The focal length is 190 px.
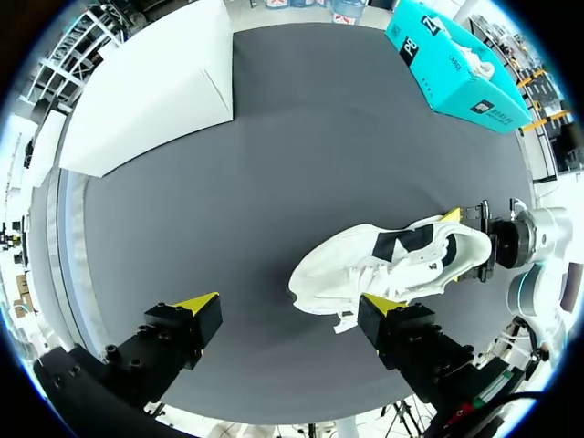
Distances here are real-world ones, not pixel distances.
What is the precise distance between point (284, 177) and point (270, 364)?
0.32 m

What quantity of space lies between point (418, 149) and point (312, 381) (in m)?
0.47

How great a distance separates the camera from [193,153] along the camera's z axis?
0.28 meters

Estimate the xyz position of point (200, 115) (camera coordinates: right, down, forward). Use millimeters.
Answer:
(-137, -166, 238)

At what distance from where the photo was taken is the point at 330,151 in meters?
0.28

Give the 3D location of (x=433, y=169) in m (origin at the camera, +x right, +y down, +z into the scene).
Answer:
(0.261, -0.100, 0.270)

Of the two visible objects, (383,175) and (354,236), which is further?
(383,175)

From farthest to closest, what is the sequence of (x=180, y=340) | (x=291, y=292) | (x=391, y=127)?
(x=391, y=127), (x=291, y=292), (x=180, y=340)

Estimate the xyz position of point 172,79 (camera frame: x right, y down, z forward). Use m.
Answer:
(-0.135, -0.165, 0.142)

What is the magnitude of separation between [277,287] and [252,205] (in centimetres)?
12.7

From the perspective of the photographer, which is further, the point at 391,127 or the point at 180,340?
the point at 391,127

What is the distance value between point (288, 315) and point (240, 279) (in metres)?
0.09

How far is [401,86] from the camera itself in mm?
271

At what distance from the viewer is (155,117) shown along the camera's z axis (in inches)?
7.78

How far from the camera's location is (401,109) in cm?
27.1

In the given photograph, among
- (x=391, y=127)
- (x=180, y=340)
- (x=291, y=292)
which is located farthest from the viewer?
(x=391, y=127)

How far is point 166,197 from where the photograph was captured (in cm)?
28.1

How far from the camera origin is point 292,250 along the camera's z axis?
0.28 m

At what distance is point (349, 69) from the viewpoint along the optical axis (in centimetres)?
27.4

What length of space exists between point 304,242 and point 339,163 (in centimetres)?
12.9

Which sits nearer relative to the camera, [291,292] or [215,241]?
[291,292]

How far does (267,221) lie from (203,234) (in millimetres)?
104

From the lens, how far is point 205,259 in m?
0.28
